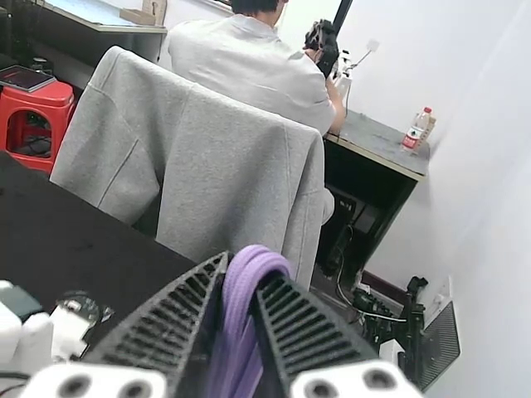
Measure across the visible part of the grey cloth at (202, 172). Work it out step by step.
Real span ≈ 57.3 cm
Opposite edges: (73, 119), (320, 222)
Span in pixels = √((320 - 73)² + (222 - 119)²) = 268 px
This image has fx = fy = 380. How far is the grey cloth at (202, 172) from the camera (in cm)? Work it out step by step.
Depth = focal length · real span / span in pixels = 380 · 57.3 / 268 = 81.2 cm
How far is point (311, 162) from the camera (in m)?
0.76
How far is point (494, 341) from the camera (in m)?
1.07
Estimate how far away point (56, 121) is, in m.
1.65
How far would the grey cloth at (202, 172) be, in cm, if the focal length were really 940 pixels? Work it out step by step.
Depth = focal length · real span / span in pixels = 940 · 57.3 / 268 = 201.0 cm
